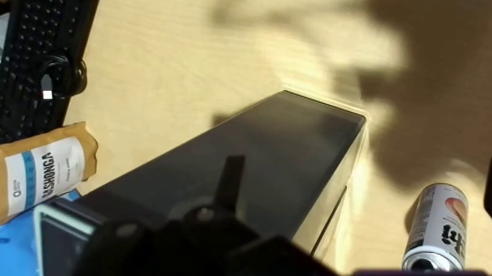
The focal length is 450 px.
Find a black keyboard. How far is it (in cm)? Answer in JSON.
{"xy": [46, 31], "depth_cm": 68.6}
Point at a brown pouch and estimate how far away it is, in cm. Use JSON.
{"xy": [10, 176], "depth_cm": 66.7}
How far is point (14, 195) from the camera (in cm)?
68.2
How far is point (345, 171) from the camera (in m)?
0.489
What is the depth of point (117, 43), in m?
0.667
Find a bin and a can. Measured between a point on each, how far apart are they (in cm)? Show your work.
Bin: at (278, 145), depth: about 42.0 cm
Can: at (439, 224), depth: about 45.1 cm
Gap in the image plane: about 18.2 cm
Depth gap = 45.1 - 42.0 = 3.1 cm
Straight-line distance = sqrt(gap in the image plane^2 + depth gap^2) = sqrt(18.2^2 + 3.1^2) = 18.5 cm
